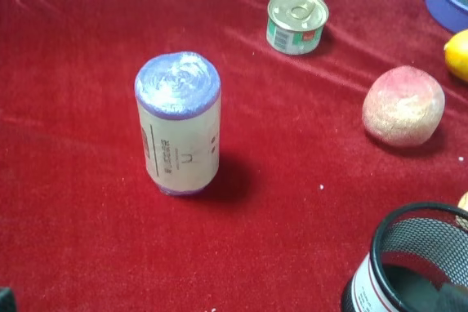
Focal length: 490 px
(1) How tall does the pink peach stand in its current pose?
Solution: 6.7cm
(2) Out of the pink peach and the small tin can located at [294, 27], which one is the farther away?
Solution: the small tin can
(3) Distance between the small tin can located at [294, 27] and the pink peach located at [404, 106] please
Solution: 15.5cm
